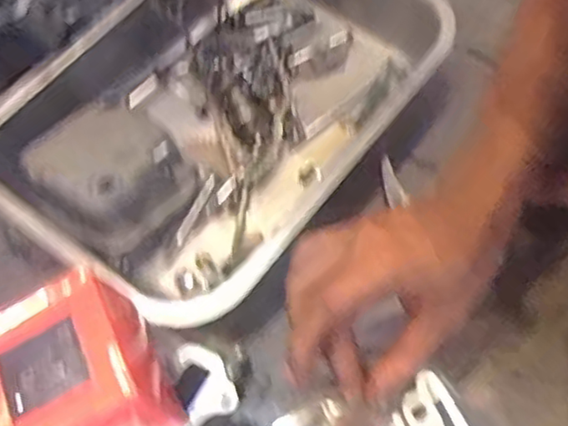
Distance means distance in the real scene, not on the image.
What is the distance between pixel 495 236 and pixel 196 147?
12.43 inches

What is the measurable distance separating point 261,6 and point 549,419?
45.7cm

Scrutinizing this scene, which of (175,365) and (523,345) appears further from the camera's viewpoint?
(523,345)

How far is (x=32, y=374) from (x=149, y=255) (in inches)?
7.52

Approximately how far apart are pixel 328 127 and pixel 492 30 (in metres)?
0.195

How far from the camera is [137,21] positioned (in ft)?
1.963

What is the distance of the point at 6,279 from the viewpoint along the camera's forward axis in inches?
22.05

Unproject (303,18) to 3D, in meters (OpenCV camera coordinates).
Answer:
(0.019, -0.184, 0.629)

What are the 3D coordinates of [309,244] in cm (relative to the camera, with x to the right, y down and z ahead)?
(1.5, 1.8, 37.0)

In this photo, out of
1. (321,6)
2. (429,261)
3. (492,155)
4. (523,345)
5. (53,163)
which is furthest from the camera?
(321,6)

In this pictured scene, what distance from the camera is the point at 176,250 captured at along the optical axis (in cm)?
54.3

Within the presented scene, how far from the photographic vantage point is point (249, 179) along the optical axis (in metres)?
0.552

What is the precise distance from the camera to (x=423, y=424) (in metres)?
0.338

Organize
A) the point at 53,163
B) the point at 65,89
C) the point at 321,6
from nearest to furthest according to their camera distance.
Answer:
1. the point at 53,163
2. the point at 65,89
3. the point at 321,6

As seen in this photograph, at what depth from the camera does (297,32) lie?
0.620 meters

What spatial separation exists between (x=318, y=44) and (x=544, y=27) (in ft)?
0.896

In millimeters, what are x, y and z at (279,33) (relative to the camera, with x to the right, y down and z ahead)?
(-3, -167, 621)

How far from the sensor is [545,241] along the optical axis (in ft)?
1.574

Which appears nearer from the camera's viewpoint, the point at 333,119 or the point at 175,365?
the point at 175,365

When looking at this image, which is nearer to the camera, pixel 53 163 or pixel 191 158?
pixel 53 163

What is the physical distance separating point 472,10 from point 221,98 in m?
0.266

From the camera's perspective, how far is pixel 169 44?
627 mm

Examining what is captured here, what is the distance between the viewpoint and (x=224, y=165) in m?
0.582
